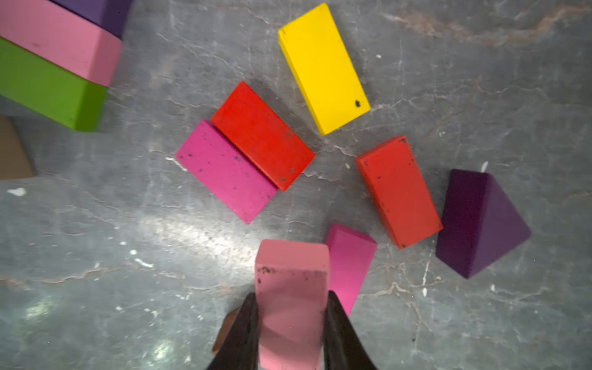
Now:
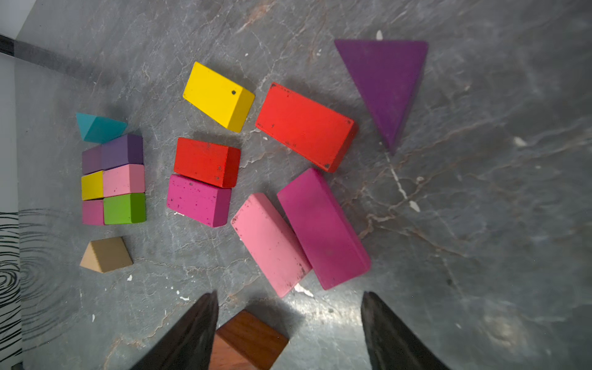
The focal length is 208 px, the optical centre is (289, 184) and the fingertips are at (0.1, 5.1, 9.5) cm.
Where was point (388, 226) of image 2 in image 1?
[401, 296]
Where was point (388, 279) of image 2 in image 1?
[380, 326]
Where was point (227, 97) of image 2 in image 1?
[347, 101]
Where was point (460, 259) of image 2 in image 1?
[426, 331]
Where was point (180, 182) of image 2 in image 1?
[218, 143]
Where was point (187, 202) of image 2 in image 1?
[220, 175]
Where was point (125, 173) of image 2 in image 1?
[88, 40]
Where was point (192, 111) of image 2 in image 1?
[265, 47]
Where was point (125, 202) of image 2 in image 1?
[72, 91]
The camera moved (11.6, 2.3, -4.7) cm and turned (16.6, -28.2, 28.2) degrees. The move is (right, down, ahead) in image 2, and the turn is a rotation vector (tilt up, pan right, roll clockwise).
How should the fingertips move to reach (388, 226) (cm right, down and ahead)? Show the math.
Same point in image 1: (401, 296)
Lens distortion: small
With the camera's turn undone = (401, 296) rotated by (-16.6, 28.2, -28.2) degrees = (829, 339)
Parallax in x = 829 - 388 = 441 px
Pixels from centre = 829 - 289 = 540 px
Depth = (focal length × move right - pixels from centre × move ahead) / parallax = (208 × 11.6 - 540 × (-4.7)) / 441 = (2412.8 - (-2538)) / 441 = 4950.8 / 441 = 11.2 cm
Right of the camera ≈ 5.4 cm
Down from the camera ≈ 2.1 cm
From the fingertips = (right, down, depth) - fingertips = (5.4, 2.1, 11.2) - (0.1, 5.1, 9.5) = (5.3, -3.0, 1.7) cm
If I closed now, would that point be between the fingertips? no
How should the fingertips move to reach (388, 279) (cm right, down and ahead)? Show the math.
Same point in image 1: (380, 326)
Lens distortion: small
With the camera's turn undone = (380, 326) rotated by (-16.6, 28.2, -28.2) degrees = (838, 431)
Parallax in x = 838 - 388 = 450 px
Pixels from centre = 838 - 289 = 549 px
Depth = (focal length × move right - pixels from centre × move ahead) / parallax = (208 × 11.6 - 549 × (-4.7)) / 450 = (2412.8 - (-2580.3)) / 450 = 4993.1 / 450 = 11.1 cm
Right of the camera ≈ 5.3 cm
Down from the camera ≈ 4.7 cm
From the fingertips = (right, down, depth) - fingertips = (5.3, 4.7, 11.1) - (0.1, 5.1, 9.5) = (5.2, -0.4, 1.6) cm
If I closed now, would that point be between the fingertips? no
